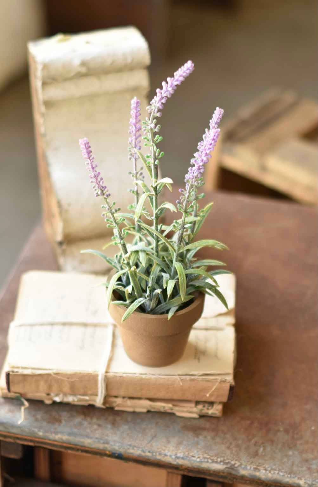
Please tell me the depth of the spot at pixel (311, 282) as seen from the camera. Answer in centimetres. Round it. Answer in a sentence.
The camera is separated from the spot at pixel (311, 282) by 82cm.

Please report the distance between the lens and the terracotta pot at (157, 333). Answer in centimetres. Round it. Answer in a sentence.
In camera coordinates, the terracotta pot at (157, 333) has a depth of 65cm.

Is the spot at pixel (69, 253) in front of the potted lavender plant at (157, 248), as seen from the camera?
No

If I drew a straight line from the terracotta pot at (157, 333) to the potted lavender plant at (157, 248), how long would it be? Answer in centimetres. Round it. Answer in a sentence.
The actual distance between the terracotta pot at (157, 333) and the potted lavender plant at (157, 248) is close to 6cm.

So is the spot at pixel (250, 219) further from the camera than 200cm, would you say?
No

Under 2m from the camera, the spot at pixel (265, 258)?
Yes

